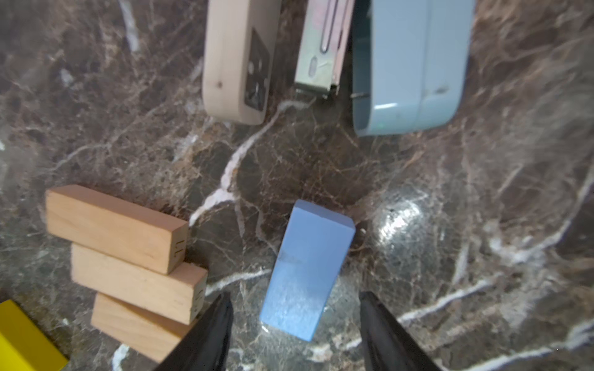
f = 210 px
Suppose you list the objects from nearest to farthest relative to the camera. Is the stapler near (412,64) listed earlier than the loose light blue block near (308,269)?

yes

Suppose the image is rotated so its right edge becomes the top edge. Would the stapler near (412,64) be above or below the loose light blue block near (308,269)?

above

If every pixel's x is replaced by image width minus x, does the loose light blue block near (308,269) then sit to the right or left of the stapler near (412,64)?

right

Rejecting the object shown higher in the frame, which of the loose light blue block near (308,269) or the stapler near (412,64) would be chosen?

the loose light blue block

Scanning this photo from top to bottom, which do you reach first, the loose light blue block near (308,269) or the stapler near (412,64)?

the stapler

